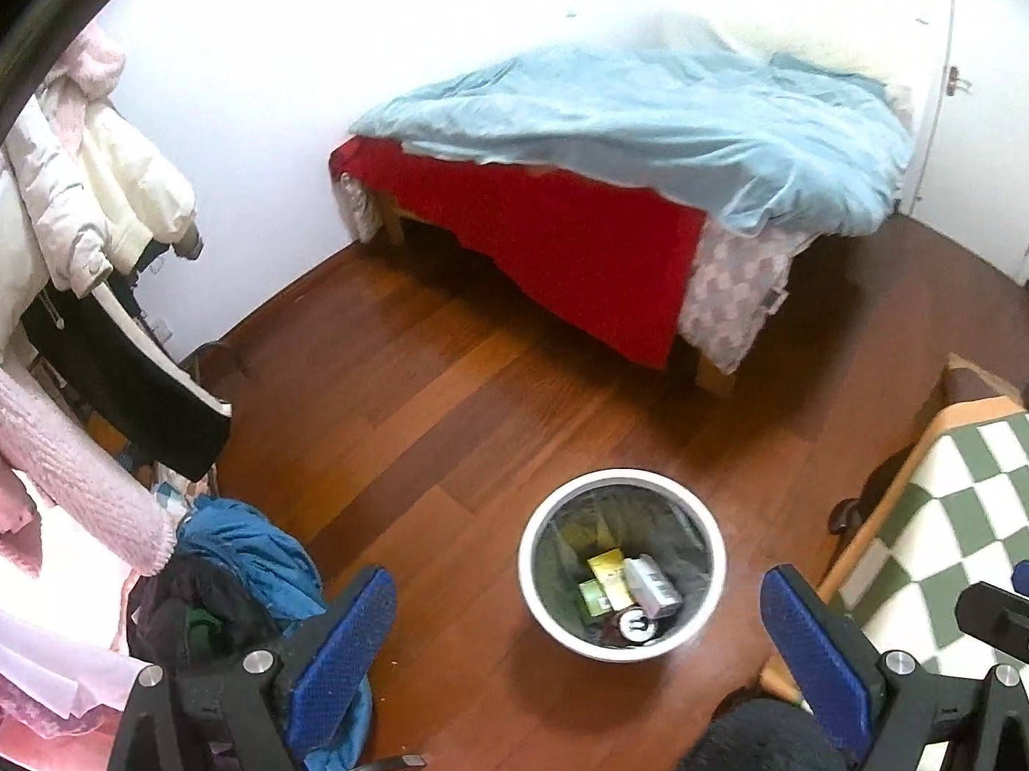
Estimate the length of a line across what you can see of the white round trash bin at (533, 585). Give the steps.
True size: about 24.6 cm
Edge pixels: (517, 565), (727, 565)
Size in pixels = 727 - 517 = 210 px
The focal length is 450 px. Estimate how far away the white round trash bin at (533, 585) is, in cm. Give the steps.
Distance = focal length * true size / size in pixels = 450 * 24.6 / 210 = 52.7 cm
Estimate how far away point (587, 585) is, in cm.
66.4
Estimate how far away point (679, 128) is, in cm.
56.5
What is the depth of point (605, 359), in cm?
107.5
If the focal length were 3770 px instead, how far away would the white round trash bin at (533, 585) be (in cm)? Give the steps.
Distance = focal length * true size / size in pixels = 3770 * 24.6 / 210 = 441.6 cm
